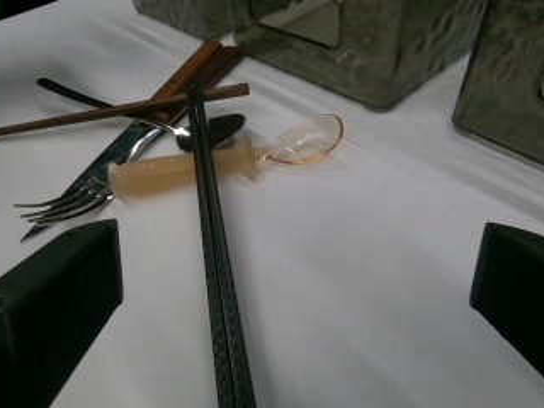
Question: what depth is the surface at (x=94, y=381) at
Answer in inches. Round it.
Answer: 5in.

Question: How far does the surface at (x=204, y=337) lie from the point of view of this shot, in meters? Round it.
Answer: 0.15m.

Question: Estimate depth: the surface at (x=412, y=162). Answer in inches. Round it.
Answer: 8in.

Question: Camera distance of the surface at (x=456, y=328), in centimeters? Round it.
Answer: 14cm.

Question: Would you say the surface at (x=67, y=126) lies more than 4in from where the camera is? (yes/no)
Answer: Yes.

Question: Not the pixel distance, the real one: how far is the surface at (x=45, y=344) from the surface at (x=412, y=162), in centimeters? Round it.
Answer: 18cm.

